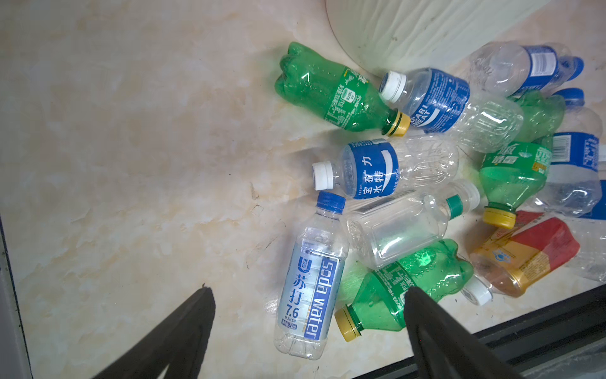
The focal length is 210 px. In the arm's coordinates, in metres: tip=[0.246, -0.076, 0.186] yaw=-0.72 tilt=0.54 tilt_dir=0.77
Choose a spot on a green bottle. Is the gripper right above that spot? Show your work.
Green bottle: pixel (316, 83)
Where the gripper would land: (298, 240)
Error right in the image ~ 0.020 m
Error up in the image ~ 0.157 m
Image right, in the arm's axes = (cos(yaw), sin(yaw)) = (cos(-0.72), sin(-0.72)) = (0.752, -0.659)
Image up, in the arm's axes = (-sin(yaw), cos(yaw)) = (0.659, 0.752)
Move = error right * image right + error up * image up = 0.020 * (0.752, -0.659) + 0.157 * (0.659, 0.752) = (0.119, 0.105) m
New position = tip + move = (0.246, -0.076) + (0.119, 0.105) = (0.365, 0.029) m
Length of the move = sqrt(0.119**2 + 0.105**2) = 0.159 m
Lined up (within 0.02 m)? 0.159 >= 0.02, so no
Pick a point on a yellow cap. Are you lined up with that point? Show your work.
Yellow cap: pixel (497, 217)
Where the gripper would land: (298, 240)
Error right in the image ~ 0.244 m
Error up in the image ~ 0.018 m
Image right, in the arm's axes = (cos(yaw), sin(yaw)) = (cos(-0.72), sin(-0.72)) = (0.752, -0.659)
Image up, in the arm's axes = (-sin(yaw), cos(yaw)) = (0.659, 0.752)
Move = error right * image right + error up * image up = 0.244 * (0.752, -0.659) + 0.018 * (0.659, 0.752) = (0.195, -0.147) m
New position = tip + move = (0.246, -0.076) + (0.195, -0.147) = (0.441, -0.223) m
Length of the move = sqrt(0.195**2 + (-0.147)**2) = 0.244 m
Lined up (within 0.02 m)? 0.244 >= 0.02, so no
